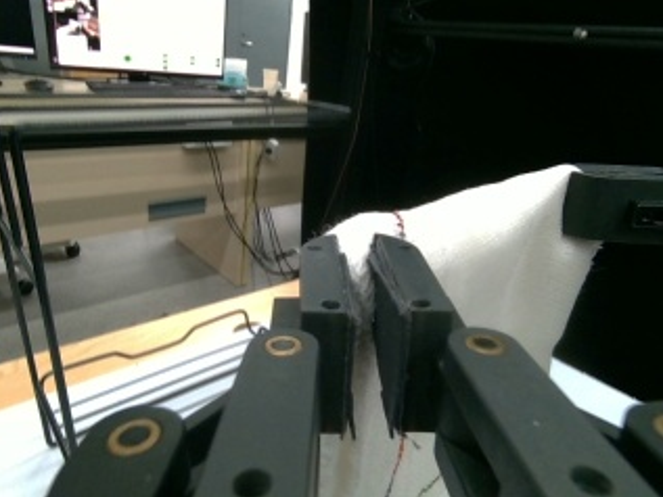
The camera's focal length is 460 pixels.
What's the z-distance of pixel (178, 67) from the camera? I need it in metres.
1.7 m
How far into the scene is pixel (511, 17), counting from the camera? I need it in metres.
1.2 m
So which is further, pixel (109, 343) or pixel (17, 61)?
pixel (17, 61)
Which is the more faraway one, pixel (34, 454) or pixel (147, 270)?
pixel (147, 270)
depth of pixel (272, 285)
I need it in metres.
1.9 m
